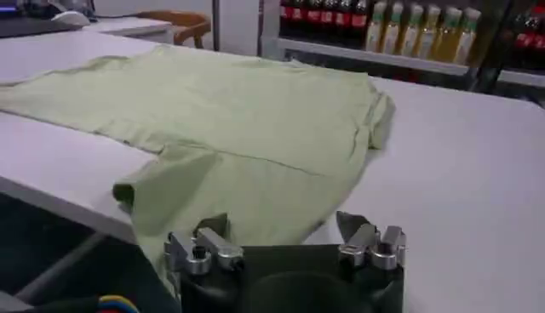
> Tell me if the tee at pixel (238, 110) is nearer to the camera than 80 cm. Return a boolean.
true
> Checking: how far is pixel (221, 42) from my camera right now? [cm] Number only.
212.0
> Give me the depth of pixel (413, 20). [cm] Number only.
117.5
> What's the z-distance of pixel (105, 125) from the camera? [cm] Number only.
35.3
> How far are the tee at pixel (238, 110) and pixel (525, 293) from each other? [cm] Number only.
36.8
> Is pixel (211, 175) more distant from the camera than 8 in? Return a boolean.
true
